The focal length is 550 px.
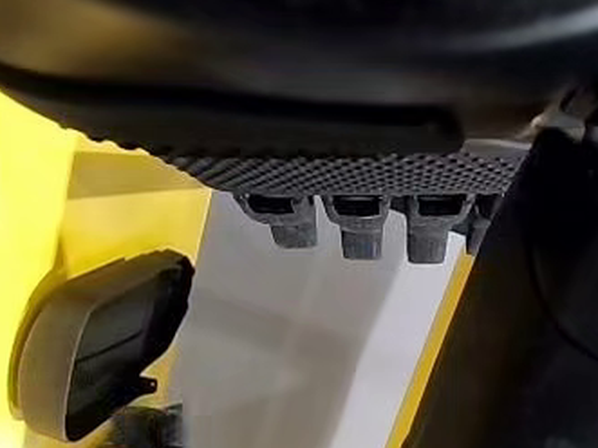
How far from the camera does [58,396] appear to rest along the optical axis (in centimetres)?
43.8

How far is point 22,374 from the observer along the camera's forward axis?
1.437 feet

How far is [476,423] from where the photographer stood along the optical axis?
0.186 ft

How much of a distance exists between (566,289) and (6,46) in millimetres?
57

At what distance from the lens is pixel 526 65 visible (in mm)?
46

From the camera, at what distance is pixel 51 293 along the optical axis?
1.492ft

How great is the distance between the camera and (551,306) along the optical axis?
0.162 ft

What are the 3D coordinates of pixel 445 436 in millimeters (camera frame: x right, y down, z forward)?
(17, 26, 61)

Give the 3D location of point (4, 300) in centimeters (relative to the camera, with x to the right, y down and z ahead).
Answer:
(-18.8, 5.4, 40.1)

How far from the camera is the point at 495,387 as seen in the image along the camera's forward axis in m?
0.05

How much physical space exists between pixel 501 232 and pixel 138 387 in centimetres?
53.7

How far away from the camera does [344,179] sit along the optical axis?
97 mm

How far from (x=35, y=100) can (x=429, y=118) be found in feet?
0.13

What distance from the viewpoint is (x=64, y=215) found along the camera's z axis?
446 mm

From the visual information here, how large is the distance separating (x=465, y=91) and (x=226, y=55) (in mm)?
22

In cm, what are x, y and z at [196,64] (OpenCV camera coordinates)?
(-0.9, -1.4, 5.5)

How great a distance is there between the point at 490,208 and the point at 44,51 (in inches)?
3.05
